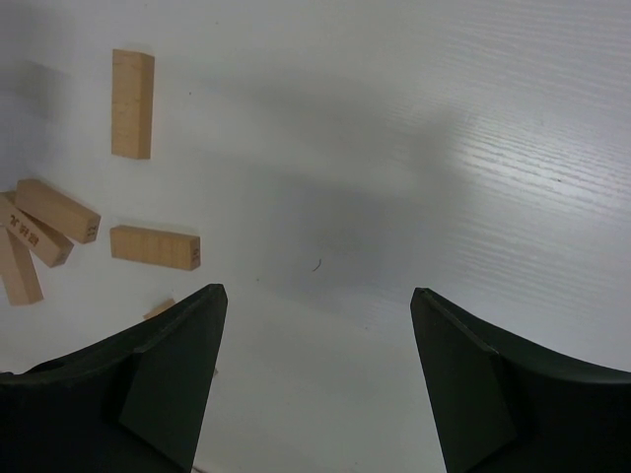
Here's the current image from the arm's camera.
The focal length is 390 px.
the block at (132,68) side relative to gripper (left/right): left
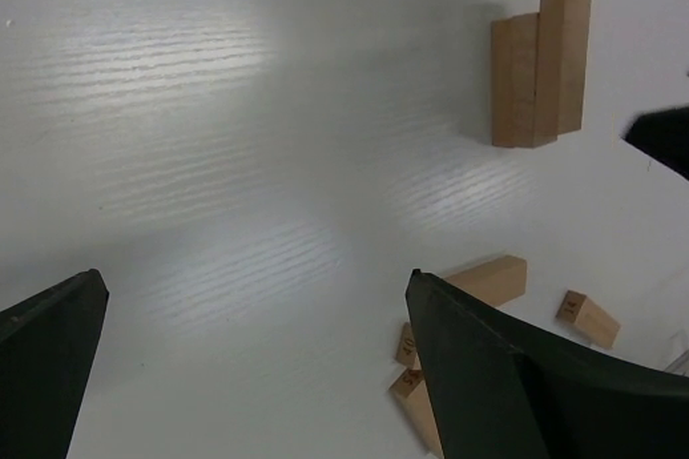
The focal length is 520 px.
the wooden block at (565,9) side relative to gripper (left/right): right
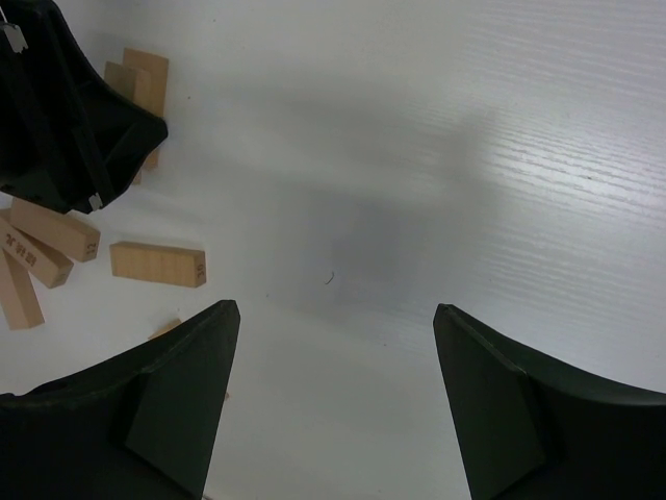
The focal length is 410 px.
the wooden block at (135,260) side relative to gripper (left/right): left
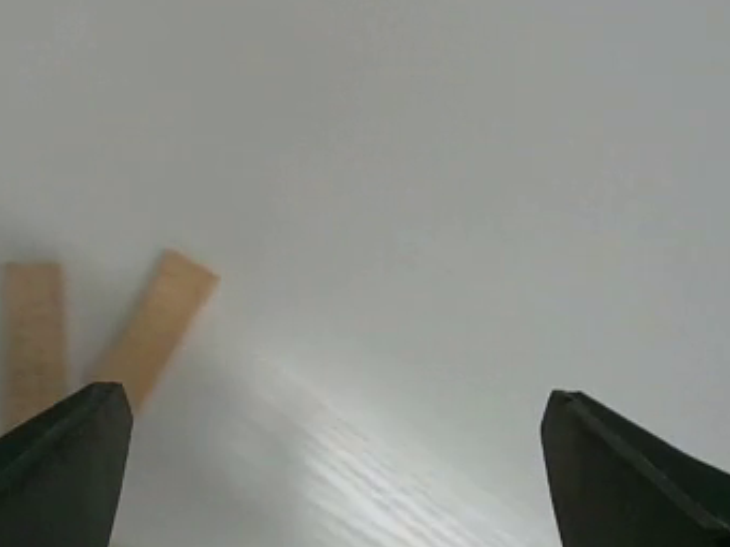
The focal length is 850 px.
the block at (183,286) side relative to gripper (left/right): left
